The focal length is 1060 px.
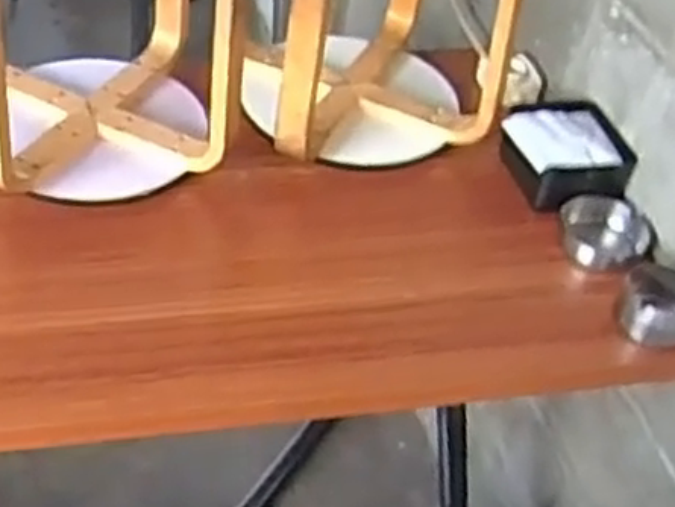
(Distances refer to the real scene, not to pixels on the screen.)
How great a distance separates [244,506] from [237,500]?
0.016m

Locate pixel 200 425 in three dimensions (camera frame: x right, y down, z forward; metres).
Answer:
(-0.141, 0.172, 1.088)

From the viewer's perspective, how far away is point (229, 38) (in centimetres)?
111.1

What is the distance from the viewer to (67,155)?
1.221m

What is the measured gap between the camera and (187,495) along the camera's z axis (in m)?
1.776

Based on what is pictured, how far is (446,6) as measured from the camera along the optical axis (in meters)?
1.679

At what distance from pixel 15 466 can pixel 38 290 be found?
777mm

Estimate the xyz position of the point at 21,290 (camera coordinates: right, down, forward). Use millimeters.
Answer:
(-337, 39, 1111)

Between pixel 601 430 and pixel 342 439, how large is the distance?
25.16 inches

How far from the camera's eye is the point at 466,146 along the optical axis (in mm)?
1349

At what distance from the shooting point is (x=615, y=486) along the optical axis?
54.81 inches

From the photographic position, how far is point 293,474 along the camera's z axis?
6.222ft

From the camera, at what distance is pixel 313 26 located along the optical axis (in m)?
1.137

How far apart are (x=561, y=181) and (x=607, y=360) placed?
0.823 ft

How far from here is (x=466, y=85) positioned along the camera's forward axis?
1.474 meters

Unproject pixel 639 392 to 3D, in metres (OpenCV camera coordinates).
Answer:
(0.351, 0.160, 1.329)
